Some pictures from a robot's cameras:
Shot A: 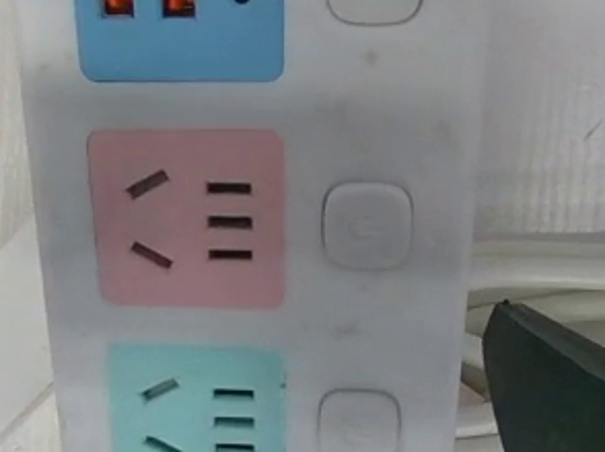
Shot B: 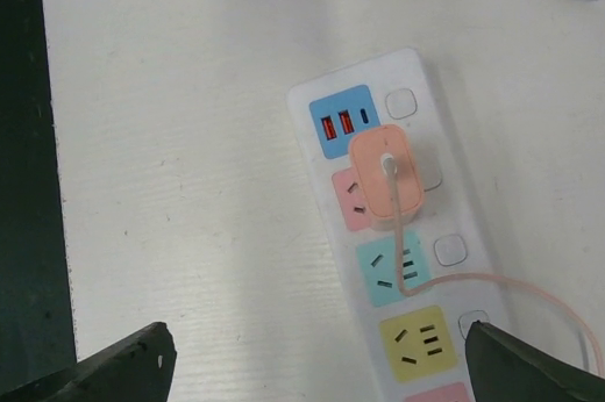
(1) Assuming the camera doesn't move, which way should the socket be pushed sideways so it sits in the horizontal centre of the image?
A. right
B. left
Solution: B
